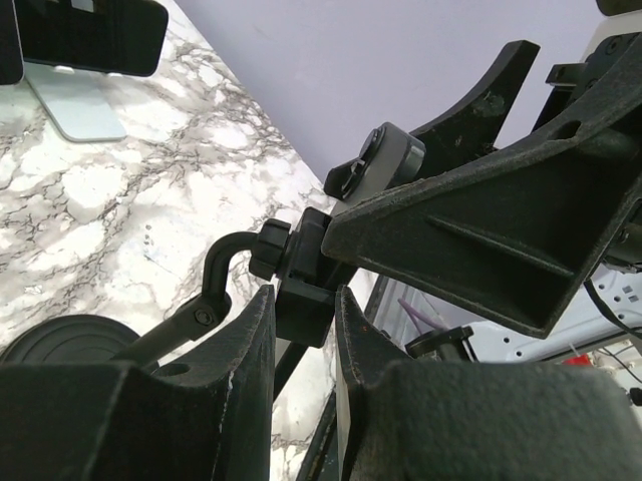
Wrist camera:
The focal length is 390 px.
more distant of point 432,278 / the ribbed knob seen at 269,248: the ribbed knob seen at 269,248
relative depth point 303,402 wrt point 70,399: 39.3 centimetres
point 70,399 → point 303,402 length: 42.4 centimetres
point 202,56 depth estimate: 63.3 centimetres
point 216,235 depth estimate: 45.5 centimetres
nearer to lens (point 596,373 / point 615,110): point 596,373
